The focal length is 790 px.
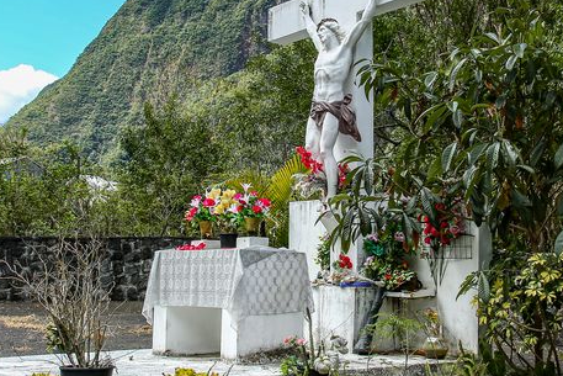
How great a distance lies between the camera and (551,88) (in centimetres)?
558

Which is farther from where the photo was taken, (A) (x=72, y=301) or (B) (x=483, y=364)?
(B) (x=483, y=364)

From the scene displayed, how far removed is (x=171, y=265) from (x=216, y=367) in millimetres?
995

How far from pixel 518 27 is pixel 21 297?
35.5 ft

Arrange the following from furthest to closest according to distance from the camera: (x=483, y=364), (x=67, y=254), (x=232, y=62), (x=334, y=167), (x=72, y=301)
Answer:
(x=232, y=62) → (x=67, y=254) → (x=334, y=167) → (x=483, y=364) → (x=72, y=301)

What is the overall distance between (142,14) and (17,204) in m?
34.0

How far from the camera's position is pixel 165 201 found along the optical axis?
726 inches

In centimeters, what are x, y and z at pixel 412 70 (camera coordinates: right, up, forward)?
(230, 206, 1366)

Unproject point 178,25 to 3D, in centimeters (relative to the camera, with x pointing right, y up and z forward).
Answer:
(-590, 933, 4508)

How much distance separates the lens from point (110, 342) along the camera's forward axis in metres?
8.99

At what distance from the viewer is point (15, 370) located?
5.51 metres

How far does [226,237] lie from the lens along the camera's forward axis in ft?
21.8

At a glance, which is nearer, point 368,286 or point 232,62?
point 368,286

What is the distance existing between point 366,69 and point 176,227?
1247 centimetres

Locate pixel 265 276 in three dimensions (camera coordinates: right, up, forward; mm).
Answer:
(-113, -651, 5911)

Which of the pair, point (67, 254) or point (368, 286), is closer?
point (368, 286)

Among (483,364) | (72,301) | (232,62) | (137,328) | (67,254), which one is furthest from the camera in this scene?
(232,62)

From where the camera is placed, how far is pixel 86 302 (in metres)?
4.45

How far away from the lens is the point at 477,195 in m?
5.49

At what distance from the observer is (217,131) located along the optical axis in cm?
2057

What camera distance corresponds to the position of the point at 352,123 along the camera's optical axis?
6.91m

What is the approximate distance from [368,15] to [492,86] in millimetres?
1680

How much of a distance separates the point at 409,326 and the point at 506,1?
359 inches
